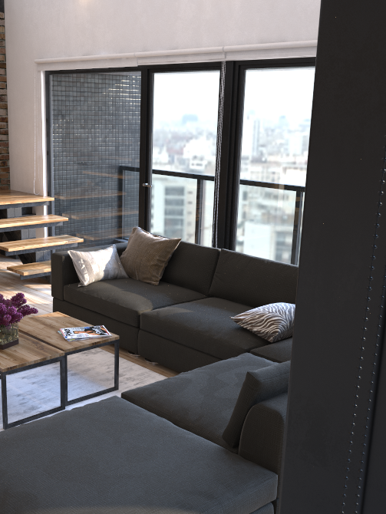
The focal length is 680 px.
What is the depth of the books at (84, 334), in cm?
411.2
